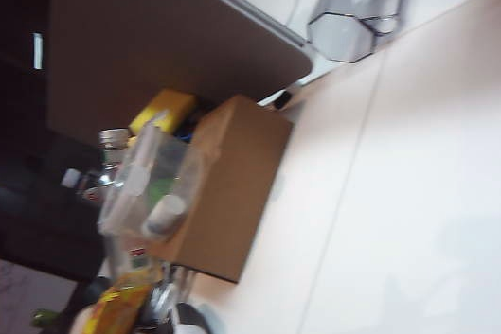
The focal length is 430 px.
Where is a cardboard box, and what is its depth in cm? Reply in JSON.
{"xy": [241, 137], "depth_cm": 57.6}
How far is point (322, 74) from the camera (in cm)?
60.1
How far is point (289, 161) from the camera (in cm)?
58.2
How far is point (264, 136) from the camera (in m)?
0.59
